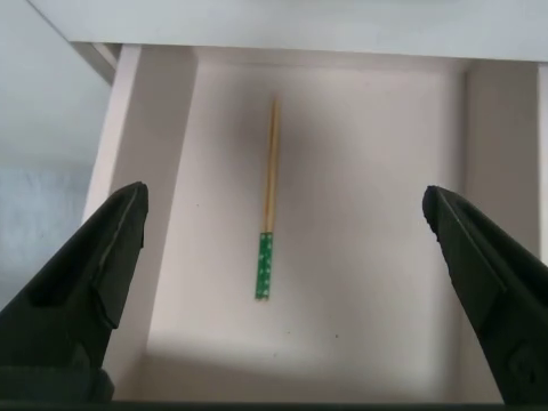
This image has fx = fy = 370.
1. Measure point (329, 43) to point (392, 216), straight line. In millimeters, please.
My estimate is 206 millimeters.
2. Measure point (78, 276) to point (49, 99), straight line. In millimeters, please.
My estimate is 414 millimeters.
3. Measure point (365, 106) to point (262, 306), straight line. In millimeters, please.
My estimate is 263 millimeters.
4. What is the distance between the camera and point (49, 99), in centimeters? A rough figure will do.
Roughly 41 centimeters.
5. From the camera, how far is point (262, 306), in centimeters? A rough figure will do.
About 40 centimeters.
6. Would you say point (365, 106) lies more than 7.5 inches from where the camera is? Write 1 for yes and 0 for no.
1
